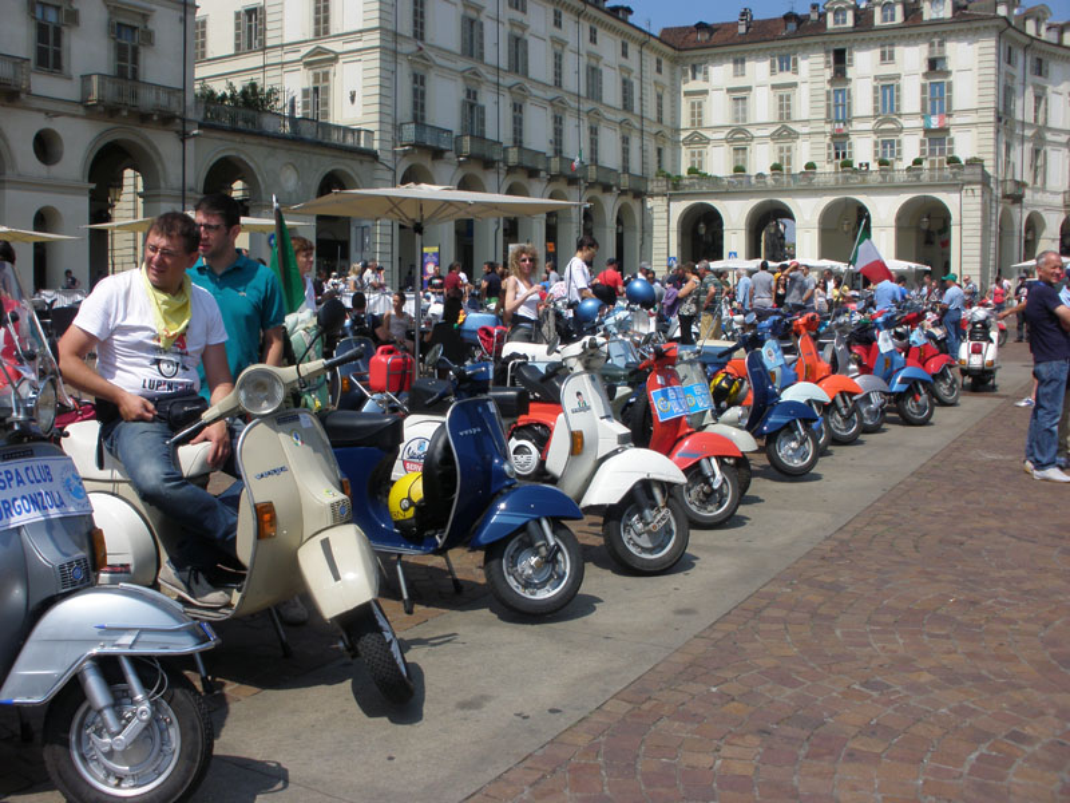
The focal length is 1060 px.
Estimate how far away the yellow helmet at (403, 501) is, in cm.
498.4
